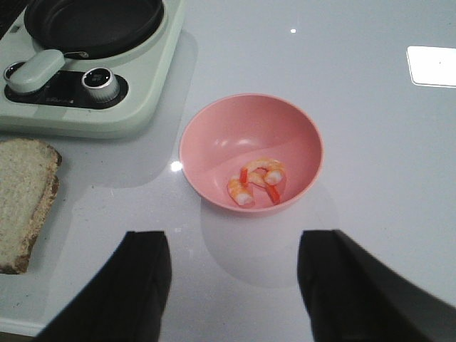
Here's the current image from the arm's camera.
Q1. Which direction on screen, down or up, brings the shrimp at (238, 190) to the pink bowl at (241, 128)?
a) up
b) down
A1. a

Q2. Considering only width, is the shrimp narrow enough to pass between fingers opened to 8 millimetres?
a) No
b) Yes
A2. a

